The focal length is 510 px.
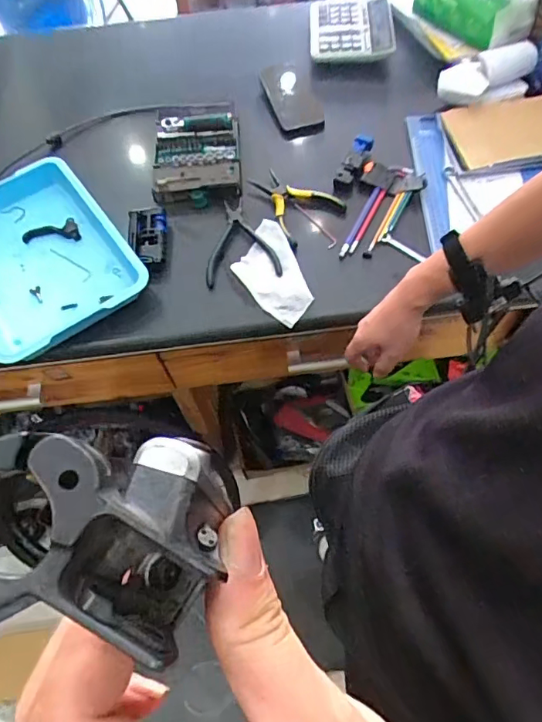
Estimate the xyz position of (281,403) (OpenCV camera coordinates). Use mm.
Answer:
(28, 111, 1343)

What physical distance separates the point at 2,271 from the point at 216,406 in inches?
24.37

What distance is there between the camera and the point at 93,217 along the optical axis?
75.7 cm

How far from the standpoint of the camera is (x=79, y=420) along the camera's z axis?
110.0 centimetres

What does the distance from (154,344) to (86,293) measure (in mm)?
126

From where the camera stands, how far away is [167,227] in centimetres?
76.9

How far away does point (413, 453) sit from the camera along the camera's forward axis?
348 millimetres

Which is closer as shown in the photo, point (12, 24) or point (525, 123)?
point (525, 123)

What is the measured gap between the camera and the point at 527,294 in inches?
22.66

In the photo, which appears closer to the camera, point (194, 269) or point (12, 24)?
point (194, 269)

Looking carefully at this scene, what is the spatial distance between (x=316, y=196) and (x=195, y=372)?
0.345 m

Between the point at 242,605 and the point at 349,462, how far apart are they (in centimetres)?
34.6

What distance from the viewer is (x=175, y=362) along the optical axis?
80.5cm

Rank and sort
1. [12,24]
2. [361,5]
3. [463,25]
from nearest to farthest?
[463,25] → [361,5] → [12,24]

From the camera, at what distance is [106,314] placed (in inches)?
27.06

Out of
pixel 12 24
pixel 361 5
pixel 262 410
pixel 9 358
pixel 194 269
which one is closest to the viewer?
pixel 9 358

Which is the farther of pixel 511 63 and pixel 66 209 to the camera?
pixel 511 63

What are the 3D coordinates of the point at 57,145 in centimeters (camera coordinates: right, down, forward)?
(-37.8, -38.2, 89.4)

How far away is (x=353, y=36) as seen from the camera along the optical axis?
988 millimetres

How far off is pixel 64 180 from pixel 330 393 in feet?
2.753

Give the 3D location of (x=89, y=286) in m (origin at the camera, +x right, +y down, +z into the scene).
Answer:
(-0.265, -0.109, 0.739)

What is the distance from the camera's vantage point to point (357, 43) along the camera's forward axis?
3.200 ft

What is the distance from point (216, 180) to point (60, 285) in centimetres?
28.6
